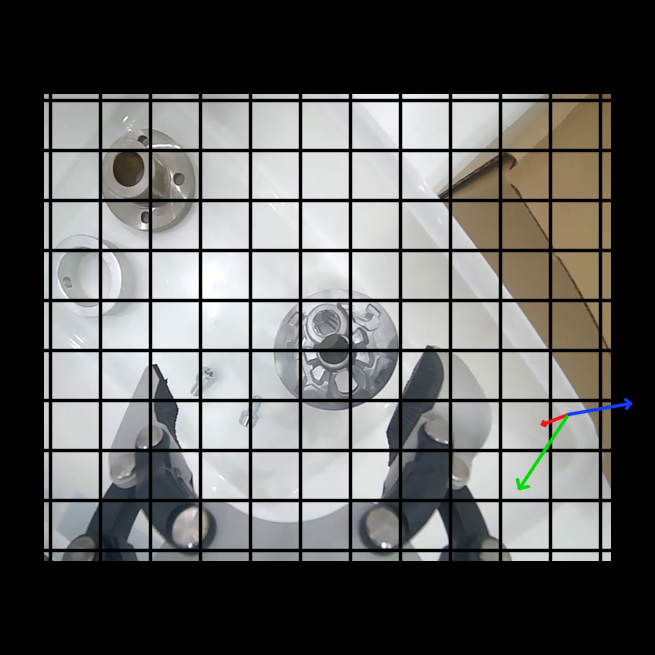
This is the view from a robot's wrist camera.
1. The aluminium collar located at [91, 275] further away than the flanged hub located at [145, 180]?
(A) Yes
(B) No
A
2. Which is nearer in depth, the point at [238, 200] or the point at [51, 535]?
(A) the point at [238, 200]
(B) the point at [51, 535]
A
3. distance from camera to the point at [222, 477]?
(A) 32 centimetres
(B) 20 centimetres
B
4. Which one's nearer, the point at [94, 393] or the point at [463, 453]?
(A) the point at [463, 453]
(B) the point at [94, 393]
A
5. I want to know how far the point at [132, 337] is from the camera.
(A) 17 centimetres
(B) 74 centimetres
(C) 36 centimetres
A
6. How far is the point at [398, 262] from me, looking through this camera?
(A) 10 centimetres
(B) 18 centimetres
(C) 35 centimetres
B
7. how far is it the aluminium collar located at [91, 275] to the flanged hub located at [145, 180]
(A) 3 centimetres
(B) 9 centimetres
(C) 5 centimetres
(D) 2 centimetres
B
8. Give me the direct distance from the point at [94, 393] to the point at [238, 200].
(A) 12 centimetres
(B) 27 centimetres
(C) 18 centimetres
C
